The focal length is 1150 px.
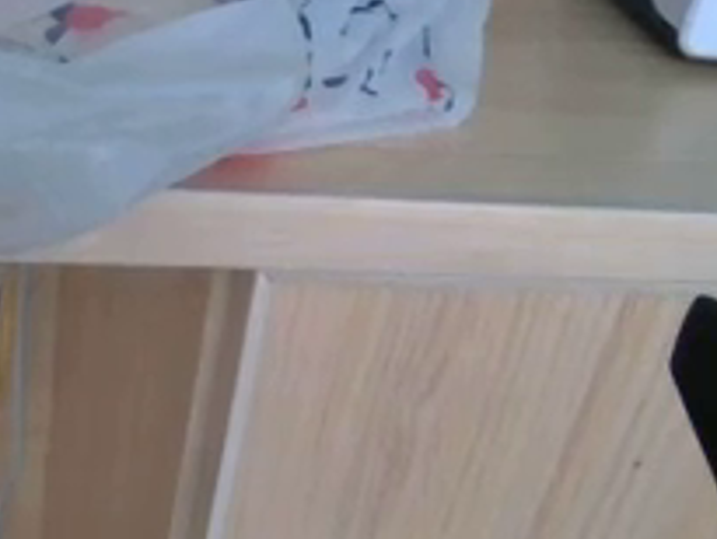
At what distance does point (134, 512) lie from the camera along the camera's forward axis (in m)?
0.376

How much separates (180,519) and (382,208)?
115 millimetres

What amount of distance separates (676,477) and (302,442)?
11.1cm

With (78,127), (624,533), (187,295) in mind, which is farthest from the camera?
(624,533)

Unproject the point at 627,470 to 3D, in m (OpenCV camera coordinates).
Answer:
(0.072, 0.056, 0.325)

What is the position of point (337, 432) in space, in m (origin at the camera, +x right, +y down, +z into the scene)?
(-0.007, 0.042, 0.292)

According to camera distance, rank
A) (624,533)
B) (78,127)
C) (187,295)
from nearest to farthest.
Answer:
(78,127), (187,295), (624,533)

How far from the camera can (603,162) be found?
0.943ft

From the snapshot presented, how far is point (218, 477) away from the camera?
0.292 metres

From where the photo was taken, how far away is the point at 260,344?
0.268 metres

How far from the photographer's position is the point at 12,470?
813 millimetres

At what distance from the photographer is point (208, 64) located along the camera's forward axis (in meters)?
0.204

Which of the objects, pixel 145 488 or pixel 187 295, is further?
pixel 145 488

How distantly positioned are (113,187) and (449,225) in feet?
0.388

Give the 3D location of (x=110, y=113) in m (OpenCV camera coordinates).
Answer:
(-0.034, -0.021, 0.153)

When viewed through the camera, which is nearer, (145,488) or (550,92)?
(550,92)

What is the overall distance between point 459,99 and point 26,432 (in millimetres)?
590

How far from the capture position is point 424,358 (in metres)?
0.283

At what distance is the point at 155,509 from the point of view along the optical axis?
338 millimetres

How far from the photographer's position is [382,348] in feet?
0.913

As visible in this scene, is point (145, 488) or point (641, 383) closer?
point (641, 383)

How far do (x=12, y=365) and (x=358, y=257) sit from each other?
0.565 metres

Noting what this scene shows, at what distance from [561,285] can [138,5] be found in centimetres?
14.3
